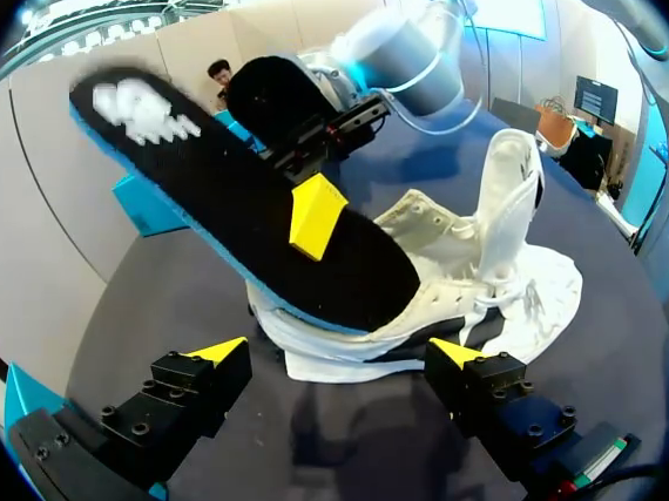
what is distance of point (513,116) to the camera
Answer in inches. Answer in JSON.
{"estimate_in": 39.3}
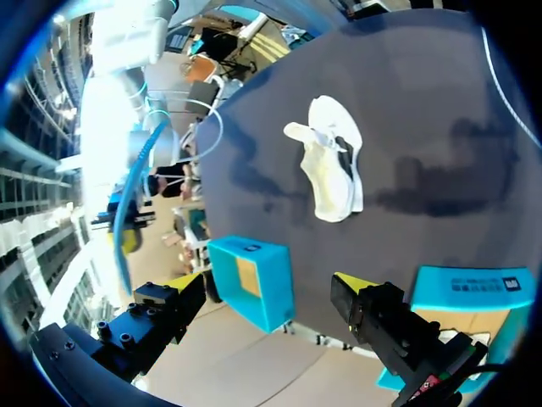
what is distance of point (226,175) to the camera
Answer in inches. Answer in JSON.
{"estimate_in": 31.5}
